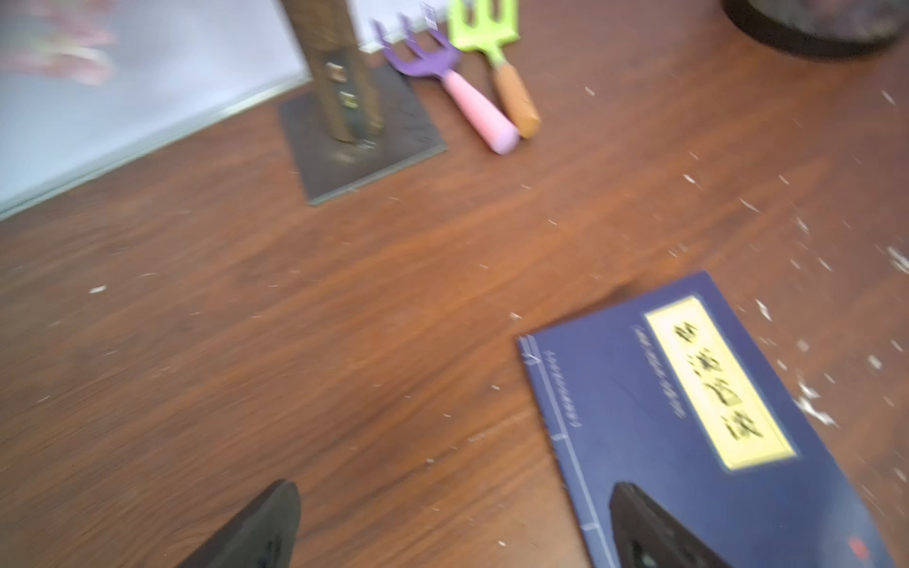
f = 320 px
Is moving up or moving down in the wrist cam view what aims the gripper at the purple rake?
Up.
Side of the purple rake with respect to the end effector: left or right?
Left.
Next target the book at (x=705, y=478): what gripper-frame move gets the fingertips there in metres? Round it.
0.15 metres right; 0.09 metres down; 0.06 metres forward.
